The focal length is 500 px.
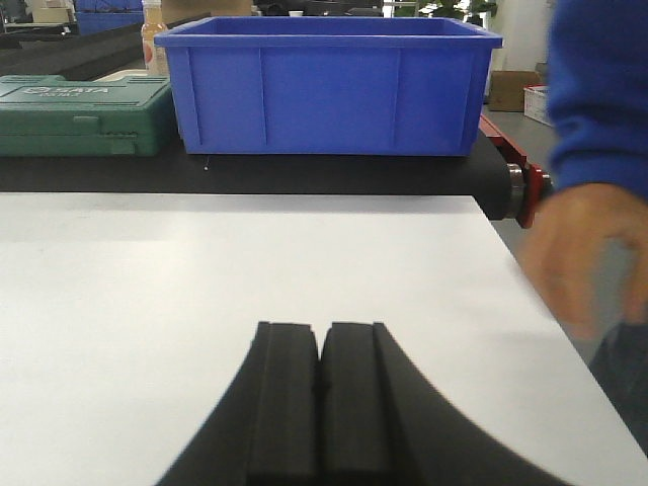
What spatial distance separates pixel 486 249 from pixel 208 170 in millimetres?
409

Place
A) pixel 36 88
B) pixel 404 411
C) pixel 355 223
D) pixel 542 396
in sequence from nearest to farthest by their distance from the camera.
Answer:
pixel 404 411, pixel 542 396, pixel 355 223, pixel 36 88

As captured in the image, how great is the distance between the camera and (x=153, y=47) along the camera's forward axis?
3.757 feet

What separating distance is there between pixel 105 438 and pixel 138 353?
8.8 cm

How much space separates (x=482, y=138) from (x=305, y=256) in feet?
1.385

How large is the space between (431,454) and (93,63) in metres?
1.474

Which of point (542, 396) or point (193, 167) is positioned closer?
point (542, 396)

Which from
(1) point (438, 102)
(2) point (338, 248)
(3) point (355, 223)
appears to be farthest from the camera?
(1) point (438, 102)

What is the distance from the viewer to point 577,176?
405mm

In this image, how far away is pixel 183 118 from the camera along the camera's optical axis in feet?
2.442

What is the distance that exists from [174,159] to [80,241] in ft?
0.689

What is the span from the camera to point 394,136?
743 millimetres

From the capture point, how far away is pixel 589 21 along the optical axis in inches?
15.39

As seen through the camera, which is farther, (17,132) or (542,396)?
(17,132)

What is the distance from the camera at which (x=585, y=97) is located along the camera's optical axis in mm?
404

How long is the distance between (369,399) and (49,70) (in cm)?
126.1

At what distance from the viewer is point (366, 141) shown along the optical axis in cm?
74.9

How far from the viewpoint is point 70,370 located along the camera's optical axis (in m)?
0.404

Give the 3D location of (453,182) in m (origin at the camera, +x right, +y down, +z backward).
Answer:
(0.189, -0.063, -0.736)

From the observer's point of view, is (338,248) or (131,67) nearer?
(338,248)

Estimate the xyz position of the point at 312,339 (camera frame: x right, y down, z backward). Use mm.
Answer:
(-2, 24, -107)

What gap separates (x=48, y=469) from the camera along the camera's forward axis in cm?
32.1

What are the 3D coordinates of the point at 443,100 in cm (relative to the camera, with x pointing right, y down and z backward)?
(17.1, -17.8, -71.6)
